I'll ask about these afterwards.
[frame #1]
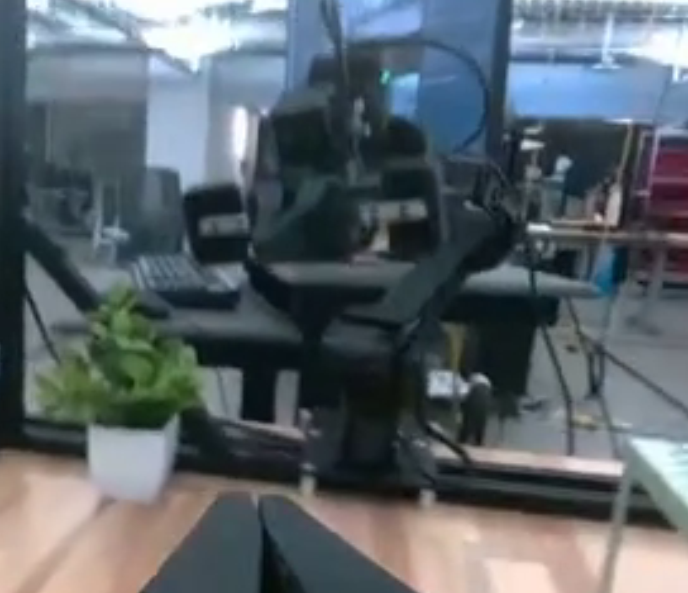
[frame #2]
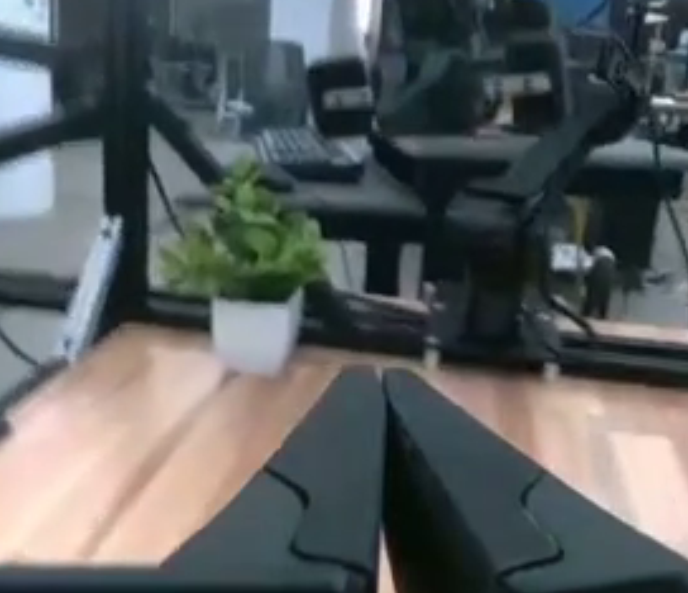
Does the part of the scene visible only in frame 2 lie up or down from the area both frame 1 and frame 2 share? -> Down.
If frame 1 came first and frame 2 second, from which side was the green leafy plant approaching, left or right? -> Left.
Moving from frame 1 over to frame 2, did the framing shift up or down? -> Down.
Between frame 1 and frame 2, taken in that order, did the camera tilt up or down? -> Down.
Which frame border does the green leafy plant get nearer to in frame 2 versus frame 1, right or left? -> Right.
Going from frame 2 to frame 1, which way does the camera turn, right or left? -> Right.
